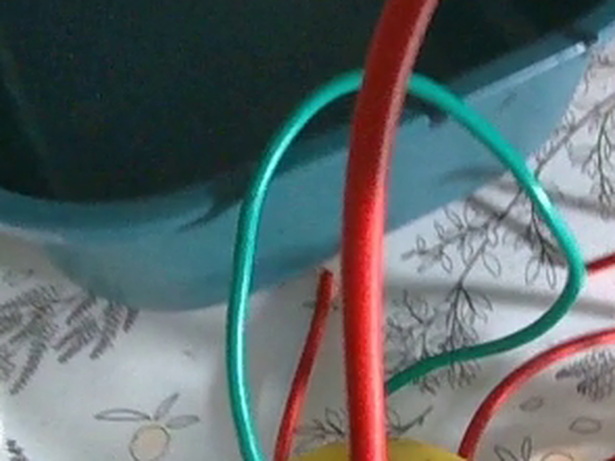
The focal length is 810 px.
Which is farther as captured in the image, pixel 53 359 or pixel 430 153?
pixel 53 359

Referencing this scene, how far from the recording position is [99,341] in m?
0.192

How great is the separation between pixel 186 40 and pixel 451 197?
0.091 m

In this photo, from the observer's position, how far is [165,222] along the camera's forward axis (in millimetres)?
131

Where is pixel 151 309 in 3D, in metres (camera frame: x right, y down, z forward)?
(-0.034, 0.017, 0.182)

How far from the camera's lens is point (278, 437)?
0.178 metres

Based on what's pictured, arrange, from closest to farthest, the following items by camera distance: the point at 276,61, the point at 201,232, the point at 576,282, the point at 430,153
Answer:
the point at 201,232
the point at 430,153
the point at 576,282
the point at 276,61

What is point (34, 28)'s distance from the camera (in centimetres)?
23.8

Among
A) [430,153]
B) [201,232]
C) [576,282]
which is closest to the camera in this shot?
[201,232]

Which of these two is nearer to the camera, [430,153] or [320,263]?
[430,153]

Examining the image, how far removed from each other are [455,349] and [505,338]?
12 mm

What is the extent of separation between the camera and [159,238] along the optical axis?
0.440 ft

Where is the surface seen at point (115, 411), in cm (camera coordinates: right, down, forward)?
(-4.2, 4.0, 18.4)

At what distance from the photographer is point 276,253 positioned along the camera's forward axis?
0.173 m

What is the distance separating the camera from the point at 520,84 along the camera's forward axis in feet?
0.464

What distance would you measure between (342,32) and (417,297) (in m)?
0.082

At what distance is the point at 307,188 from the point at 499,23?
0.109 m

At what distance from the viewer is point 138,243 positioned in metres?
0.133

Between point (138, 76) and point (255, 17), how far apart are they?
0.123 ft

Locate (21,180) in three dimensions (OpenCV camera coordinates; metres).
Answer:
(-0.071, -0.013, 0.205)

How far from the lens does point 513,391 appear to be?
0.179 m

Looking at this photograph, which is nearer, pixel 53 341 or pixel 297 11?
pixel 53 341

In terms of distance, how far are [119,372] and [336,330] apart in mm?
50
